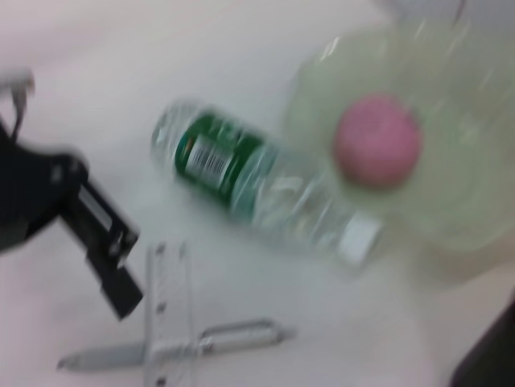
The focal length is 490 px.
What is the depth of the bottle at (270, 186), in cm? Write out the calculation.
True size ~ 18.0 cm
Endpoints: (156, 126), (374, 241)
Apparent size = sqrt((374 - 156)**2 + (241 - 126)**2) = 246 px
Depth = focal length * true size / apparent size = 490 * 18.0 / 246 = 35.9 cm
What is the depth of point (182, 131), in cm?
35.0
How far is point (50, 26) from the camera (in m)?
0.527
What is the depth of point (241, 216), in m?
0.341
